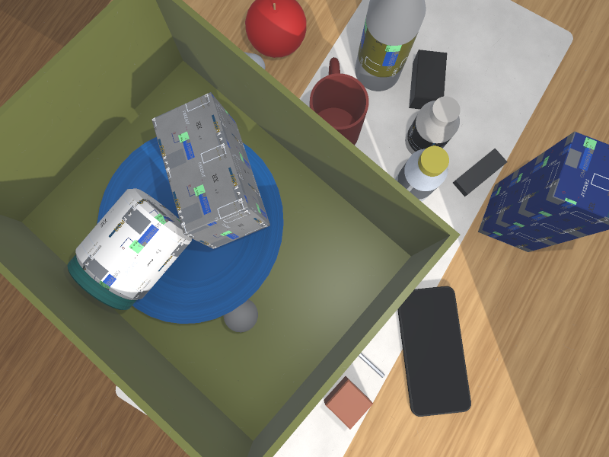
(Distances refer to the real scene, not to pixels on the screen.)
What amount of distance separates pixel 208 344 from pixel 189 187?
7.99 inches

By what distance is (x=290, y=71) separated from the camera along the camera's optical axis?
675 millimetres

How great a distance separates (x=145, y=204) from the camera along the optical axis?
53.3 centimetres

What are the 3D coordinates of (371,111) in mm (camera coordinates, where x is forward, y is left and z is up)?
(667, -87, 151)

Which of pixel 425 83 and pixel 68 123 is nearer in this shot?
pixel 68 123

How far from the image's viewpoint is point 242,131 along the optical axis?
657mm

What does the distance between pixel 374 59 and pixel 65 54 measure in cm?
32.7

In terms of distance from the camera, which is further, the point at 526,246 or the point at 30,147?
the point at 526,246

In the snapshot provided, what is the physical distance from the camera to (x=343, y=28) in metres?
0.686

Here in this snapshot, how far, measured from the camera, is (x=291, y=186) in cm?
64.6

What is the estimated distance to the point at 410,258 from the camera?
0.615 meters

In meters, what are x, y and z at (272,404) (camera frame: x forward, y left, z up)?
(0.602, 0.037, -0.206)

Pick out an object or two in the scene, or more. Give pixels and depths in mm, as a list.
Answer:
- box (209,173): 515 mm
- mug (340,101): 641 mm

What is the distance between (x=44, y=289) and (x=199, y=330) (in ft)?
0.610

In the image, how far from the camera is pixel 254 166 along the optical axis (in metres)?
0.601

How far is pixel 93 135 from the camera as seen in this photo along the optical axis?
62.7 centimetres

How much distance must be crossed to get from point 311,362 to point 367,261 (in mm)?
138

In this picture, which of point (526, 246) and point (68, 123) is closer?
point (68, 123)
